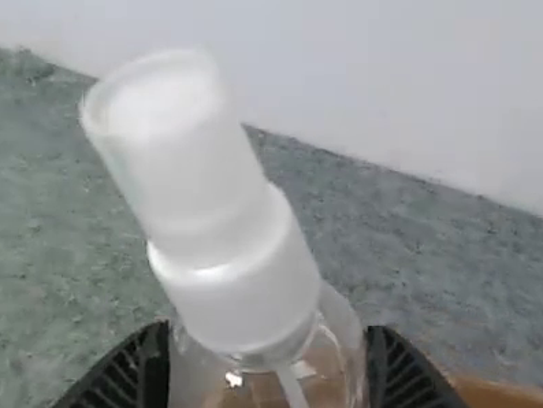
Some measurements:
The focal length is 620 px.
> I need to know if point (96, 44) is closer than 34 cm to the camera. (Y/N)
N.
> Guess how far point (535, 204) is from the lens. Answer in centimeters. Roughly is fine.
I'd estimate 48 cm.
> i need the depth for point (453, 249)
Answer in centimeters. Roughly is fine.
Approximately 45 cm.
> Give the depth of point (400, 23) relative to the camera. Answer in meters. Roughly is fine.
The depth is 0.42 m.
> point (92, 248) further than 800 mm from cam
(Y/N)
N.
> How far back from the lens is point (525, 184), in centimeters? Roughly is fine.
It's roughly 47 cm from the lens.
